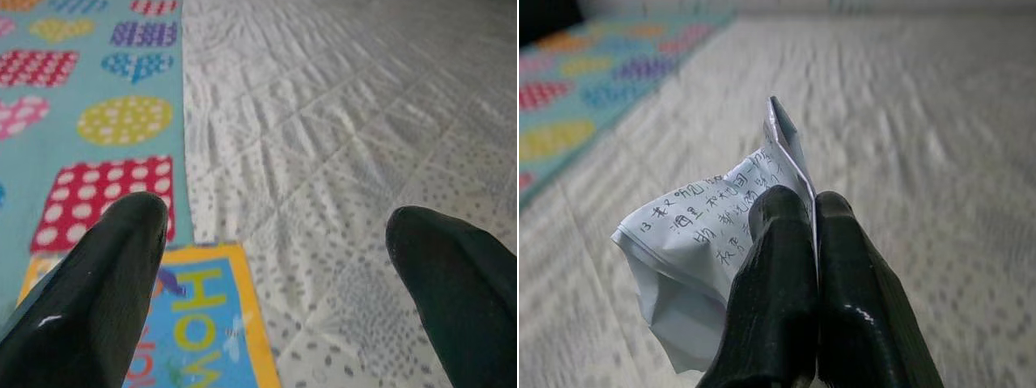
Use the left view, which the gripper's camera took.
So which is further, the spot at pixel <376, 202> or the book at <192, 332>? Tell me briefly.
the spot at pixel <376, 202>

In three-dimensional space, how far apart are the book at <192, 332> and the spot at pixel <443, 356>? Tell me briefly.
That's roughly 238 mm.

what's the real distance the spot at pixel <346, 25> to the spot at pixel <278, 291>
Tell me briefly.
It comes to 797 mm.

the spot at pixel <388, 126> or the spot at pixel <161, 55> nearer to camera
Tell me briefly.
The spot at pixel <388, 126> is the nearer one.

